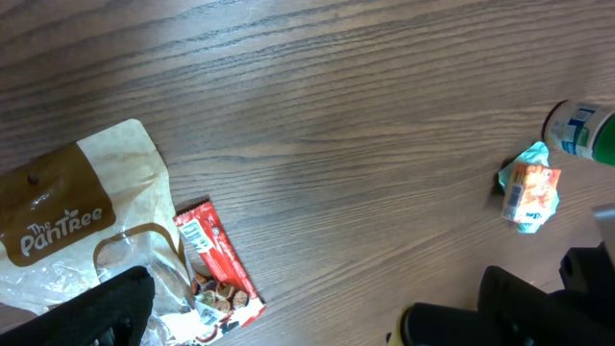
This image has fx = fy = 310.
Does the orange snack packet measure wider than 2.8 centimeters across? (Y/N)
Y
